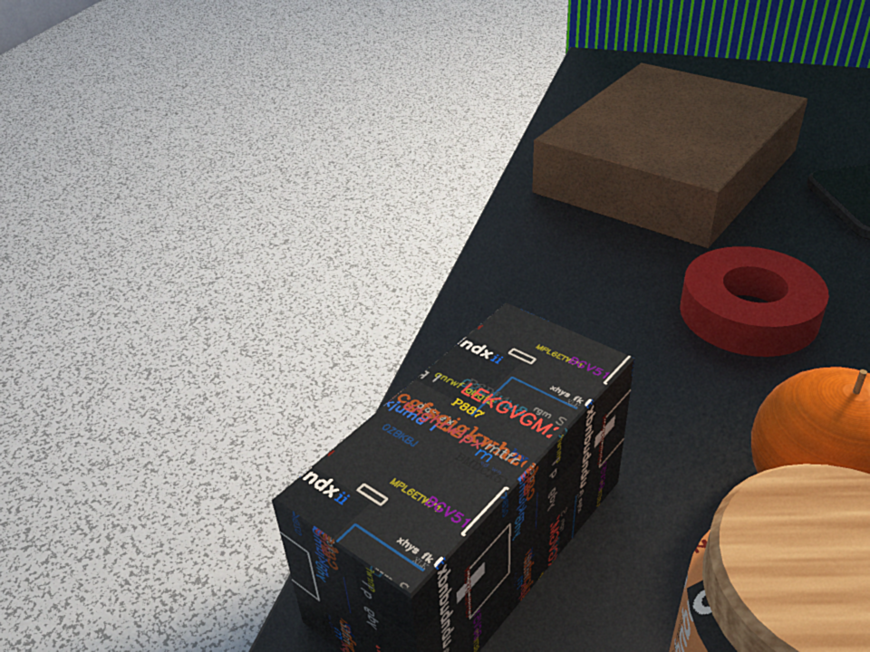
[request] What's the distance to the box seen at (458, 490) from the camera position? Use a full sentence.
[reply] The distance between the lens and the box seen at (458, 490) is 26.9cm.
[request] Can you tell how far point (608, 374) is from the camera? Use a full sentence.
[reply] Point (608, 374) appears at a camera distance of 30.8cm.
[request] how much deeper in the frame is point (416, 647) than point (754, 530)
Use a full sentence.
[reply] The range offset of point (416, 647) beyond point (754, 530) is 5.2cm.
